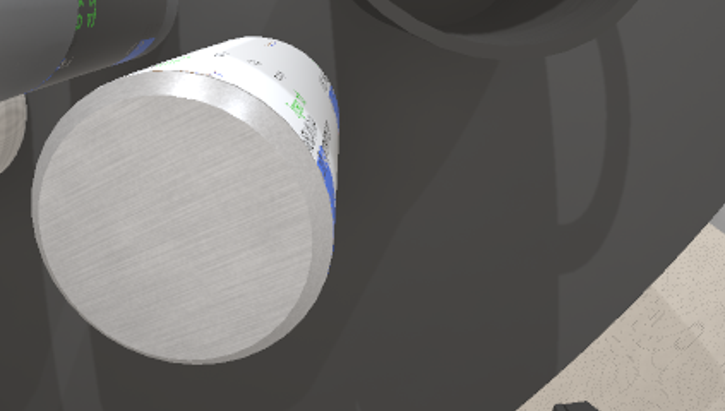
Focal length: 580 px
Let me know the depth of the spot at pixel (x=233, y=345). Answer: 118 mm
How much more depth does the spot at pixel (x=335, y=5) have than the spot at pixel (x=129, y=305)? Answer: 96 mm
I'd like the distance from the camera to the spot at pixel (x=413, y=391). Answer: 270 mm
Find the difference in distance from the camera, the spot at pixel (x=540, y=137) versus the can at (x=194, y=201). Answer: 123 mm
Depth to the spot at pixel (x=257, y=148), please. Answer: 104 mm
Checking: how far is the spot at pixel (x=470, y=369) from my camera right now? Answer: 267 mm
